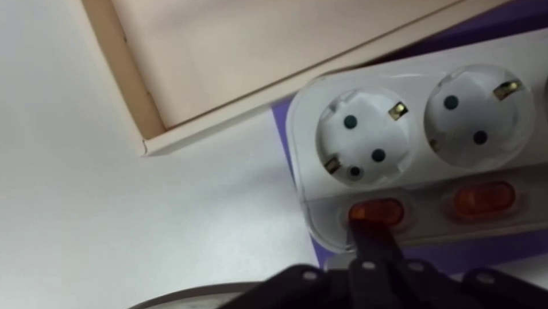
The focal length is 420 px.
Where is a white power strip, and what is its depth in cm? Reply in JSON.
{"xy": [512, 118], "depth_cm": 16.4}
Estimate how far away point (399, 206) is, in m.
0.17
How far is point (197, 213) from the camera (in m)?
0.22
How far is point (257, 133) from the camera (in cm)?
21.2
